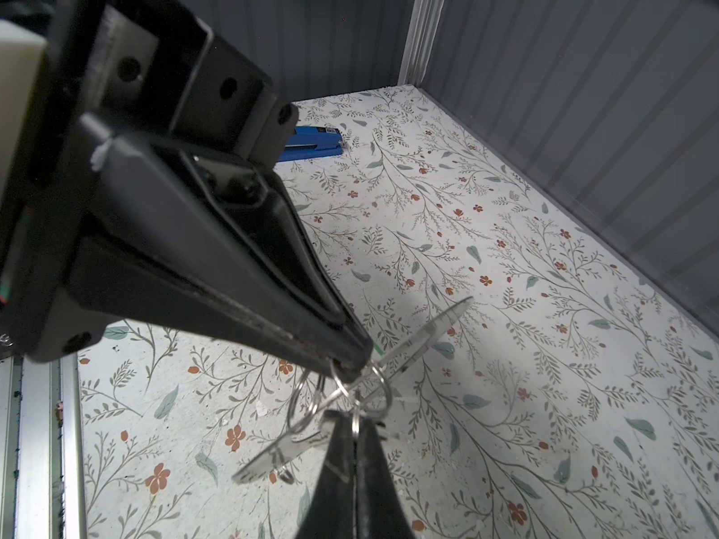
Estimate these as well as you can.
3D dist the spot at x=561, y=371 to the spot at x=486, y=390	10.3 centimeters.
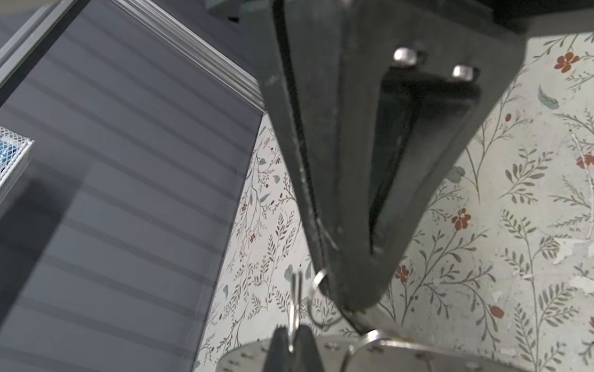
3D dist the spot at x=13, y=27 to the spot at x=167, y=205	38.0 centimeters.
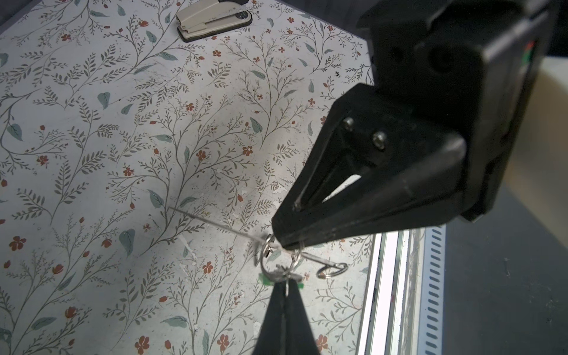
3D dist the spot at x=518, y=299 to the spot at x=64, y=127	79.1 centimeters.
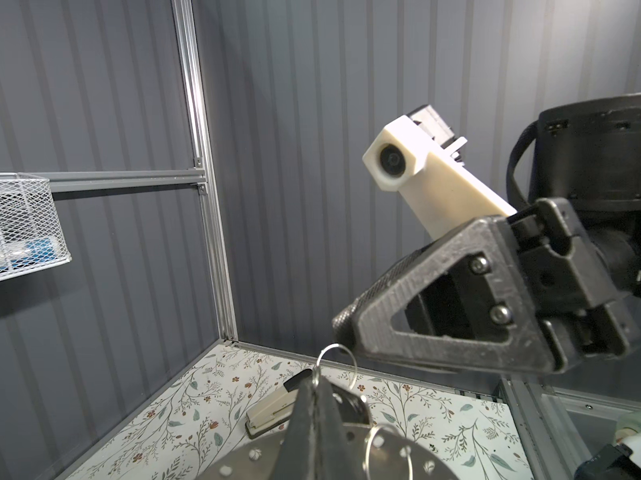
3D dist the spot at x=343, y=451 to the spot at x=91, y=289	61.6 centimeters.
